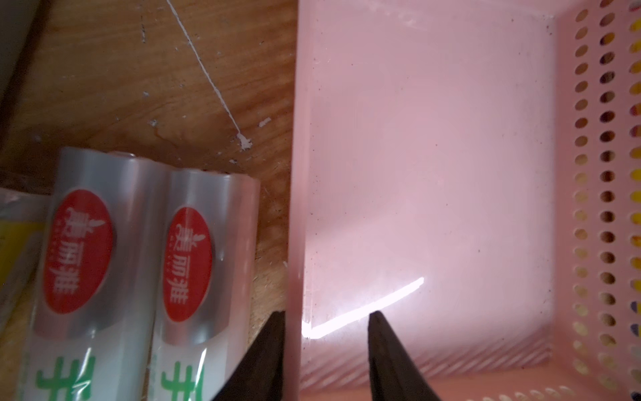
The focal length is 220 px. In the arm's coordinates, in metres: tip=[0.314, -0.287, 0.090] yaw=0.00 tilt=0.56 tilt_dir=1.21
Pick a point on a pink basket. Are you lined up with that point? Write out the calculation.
Pink basket: pixel (586, 208)
Spot straight below the gripper: (301, 275)
Error right in the picture ≈ 0.227 m
Error up in the picture ≈ 0.045 m
Picture right, in the arm's axes = (cos(yaw), sin(yaw)) = (cos(0.00), sin(0.00)) = (1.000, 0.000)
Picture up, in the arm's axes = (-sin(yaw), cos(yaw)) = (0.000, 1.000)
Move = error right × picture right + error up × picture up = 0.227 × (1.000, 0.000) + 0.045 × (0.000, 1.000) = (0.227, 0.045) m
Target = tip + move = (0.314, -0.287) + (0.227, 0.045) = (0.541, -0.242) m
Distance to move = √(0.227² + 0.045²) = 0.231 m
Lined up (within 0.02 m)? 0.231 ≥ 0.02, so no
